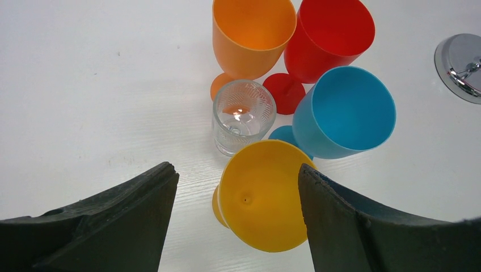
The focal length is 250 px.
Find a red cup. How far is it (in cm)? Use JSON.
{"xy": [334, 32], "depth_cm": 28.1}
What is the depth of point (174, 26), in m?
0.41
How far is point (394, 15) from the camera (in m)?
0.49
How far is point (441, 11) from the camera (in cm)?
51.7
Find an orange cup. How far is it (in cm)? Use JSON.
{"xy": [254, 22], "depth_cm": 28.5}
